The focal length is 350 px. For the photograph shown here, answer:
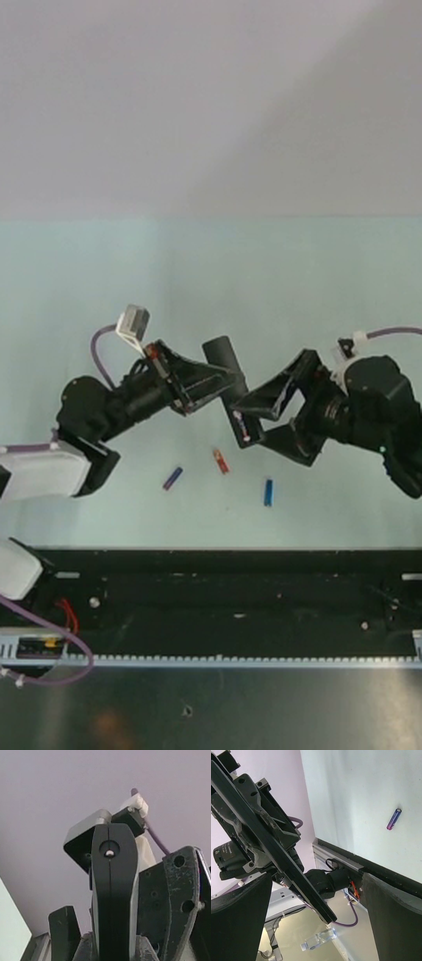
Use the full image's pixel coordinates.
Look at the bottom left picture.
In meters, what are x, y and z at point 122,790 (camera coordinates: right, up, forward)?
(0.036, 0.130, 0.722)

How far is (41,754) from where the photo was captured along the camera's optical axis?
0.704 meters

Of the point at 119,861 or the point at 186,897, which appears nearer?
the point at 119,861

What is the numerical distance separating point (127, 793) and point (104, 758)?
81mm

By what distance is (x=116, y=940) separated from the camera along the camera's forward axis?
0.096 meters

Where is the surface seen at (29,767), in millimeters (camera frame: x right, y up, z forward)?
(-149, 171, 710)

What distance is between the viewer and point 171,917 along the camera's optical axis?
20.1 centimetres

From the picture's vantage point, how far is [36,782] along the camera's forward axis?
2.354 feet

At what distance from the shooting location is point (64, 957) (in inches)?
9.63

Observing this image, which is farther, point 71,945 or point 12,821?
point 12,821

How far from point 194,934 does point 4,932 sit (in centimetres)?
46.9

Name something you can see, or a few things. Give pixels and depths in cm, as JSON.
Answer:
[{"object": "remote", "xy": [114, 894], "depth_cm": 9.0}]

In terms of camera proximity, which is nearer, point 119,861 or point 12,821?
point 119,861

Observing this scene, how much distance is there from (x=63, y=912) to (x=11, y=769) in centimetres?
50.5

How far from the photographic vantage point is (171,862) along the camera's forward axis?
0.227 metres

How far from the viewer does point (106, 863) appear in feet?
0.306

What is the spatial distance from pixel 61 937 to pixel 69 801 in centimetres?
49.9

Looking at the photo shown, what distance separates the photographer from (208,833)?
746 mm
